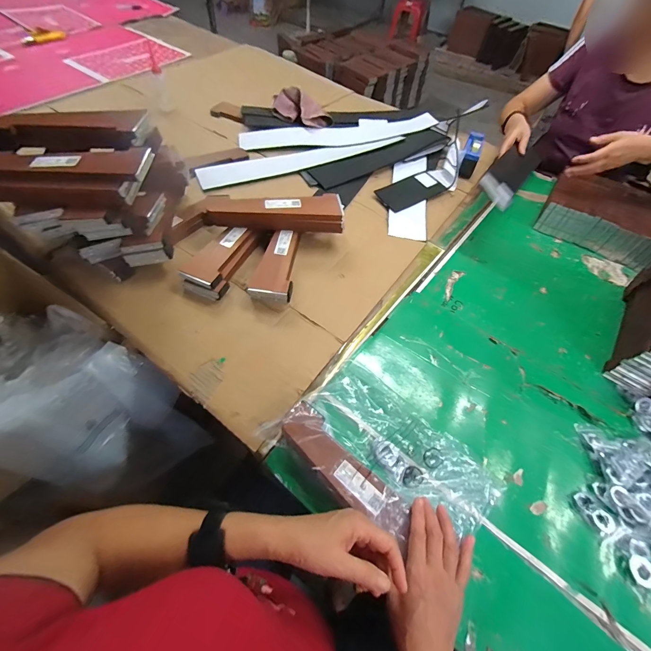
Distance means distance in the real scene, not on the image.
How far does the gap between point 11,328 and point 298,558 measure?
0.773m

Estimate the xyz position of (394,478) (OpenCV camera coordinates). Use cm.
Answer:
(11.0, 24.2, 50.0)

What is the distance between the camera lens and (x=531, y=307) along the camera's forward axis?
2.328 ft

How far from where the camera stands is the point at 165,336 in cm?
64.1

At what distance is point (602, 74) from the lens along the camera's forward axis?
86.9cm

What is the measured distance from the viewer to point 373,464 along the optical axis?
0.506m

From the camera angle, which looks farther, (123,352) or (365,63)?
(365,63)

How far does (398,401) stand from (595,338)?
1.487 ft

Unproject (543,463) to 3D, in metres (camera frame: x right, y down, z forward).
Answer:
(0.370, 0.234, 0.536)

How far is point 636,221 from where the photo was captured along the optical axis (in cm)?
79.5

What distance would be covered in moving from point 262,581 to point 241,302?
0.469 m

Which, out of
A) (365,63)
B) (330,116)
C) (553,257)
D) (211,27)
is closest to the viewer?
(553,257)

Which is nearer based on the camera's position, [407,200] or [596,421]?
[596,421]

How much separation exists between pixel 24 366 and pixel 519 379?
3.242 feet

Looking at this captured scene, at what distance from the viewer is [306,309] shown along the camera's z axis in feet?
2.200

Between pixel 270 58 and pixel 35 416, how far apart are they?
1.417m

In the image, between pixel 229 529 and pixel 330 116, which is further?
pixel 330 116

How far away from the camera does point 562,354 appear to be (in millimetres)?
636

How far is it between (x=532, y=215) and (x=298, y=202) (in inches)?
25.90

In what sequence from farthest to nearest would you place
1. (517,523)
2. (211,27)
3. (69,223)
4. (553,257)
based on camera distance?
1. (211,27)
2. (553,257)
3. (69,223)
4. (517,523)

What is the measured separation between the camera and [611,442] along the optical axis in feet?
1.783

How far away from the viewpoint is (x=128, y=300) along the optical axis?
0.667 meters

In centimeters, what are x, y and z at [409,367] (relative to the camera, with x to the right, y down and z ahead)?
(16.3, 8.3, 61.9)
